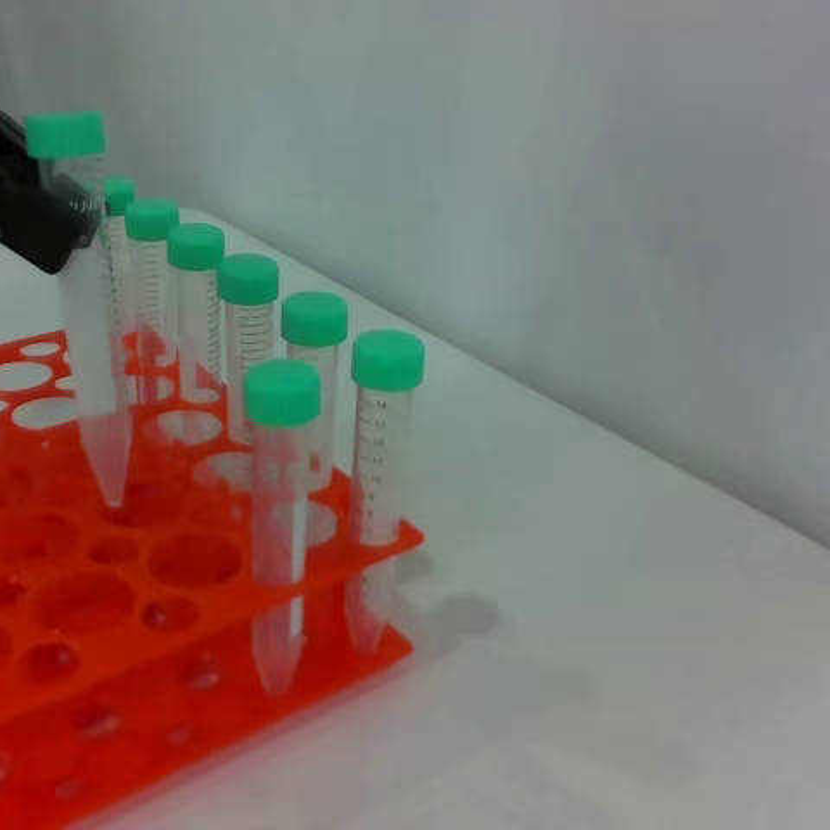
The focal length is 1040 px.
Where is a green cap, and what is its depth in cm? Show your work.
Pixel: (282, 388)
Edges: (246, 393), (320, 393)
Apparent size = 320 - 246 = 74 px
True size ≈ 2.0 cm
Distance = focal length * true size / apparent size = 1040 * 2.0 / 74 = 28.1 cm
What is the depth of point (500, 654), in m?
0.380
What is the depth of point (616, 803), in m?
0.324
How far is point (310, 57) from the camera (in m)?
0.645
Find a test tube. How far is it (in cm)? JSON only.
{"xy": [389, 358], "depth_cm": 30.0}
